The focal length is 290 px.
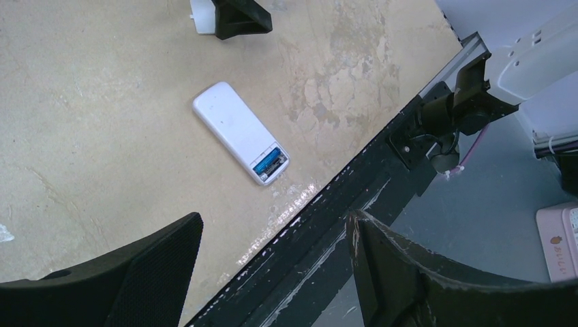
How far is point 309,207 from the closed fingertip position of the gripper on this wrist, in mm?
251

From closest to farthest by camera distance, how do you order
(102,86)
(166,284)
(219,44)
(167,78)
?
(166,284), (102,86), (167,78), (219,44)

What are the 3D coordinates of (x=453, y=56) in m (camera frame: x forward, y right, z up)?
(0.599, 0.330, 0.227)

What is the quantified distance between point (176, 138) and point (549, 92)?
739 mm

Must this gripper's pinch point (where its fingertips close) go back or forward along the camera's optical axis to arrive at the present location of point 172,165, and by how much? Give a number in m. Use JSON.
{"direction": "forward", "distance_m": 0.181}

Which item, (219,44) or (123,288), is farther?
(219,44)

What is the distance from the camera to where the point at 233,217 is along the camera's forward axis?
350mm

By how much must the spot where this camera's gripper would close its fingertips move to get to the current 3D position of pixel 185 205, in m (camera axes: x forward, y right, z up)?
(0.180, -0.113, -0.020)

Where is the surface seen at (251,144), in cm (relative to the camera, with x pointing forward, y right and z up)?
(35.6, -5.1, 2.7)

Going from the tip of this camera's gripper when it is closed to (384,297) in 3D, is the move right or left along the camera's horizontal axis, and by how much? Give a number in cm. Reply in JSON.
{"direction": "right", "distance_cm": 3.8}

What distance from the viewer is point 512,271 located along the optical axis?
1.818ft

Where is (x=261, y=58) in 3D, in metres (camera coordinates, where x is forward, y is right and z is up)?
(0.402, -0.044, 0.147)

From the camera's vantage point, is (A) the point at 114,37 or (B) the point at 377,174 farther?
(B) the point at 377,174

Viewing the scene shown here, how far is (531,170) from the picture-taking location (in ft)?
2.11

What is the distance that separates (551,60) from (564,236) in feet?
1.49

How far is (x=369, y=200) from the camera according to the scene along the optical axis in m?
0.44

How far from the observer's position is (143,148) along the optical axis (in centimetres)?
32.0

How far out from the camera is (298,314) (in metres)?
0.36

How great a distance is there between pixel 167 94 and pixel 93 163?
108mm

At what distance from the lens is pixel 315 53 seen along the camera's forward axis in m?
0.44

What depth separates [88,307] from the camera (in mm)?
61

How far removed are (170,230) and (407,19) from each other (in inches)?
23.63

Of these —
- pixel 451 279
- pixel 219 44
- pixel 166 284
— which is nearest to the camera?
pixel 451 279

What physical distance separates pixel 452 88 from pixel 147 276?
63.1 centimetres

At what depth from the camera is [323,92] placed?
0.44 m

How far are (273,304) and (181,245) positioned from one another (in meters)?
0.27
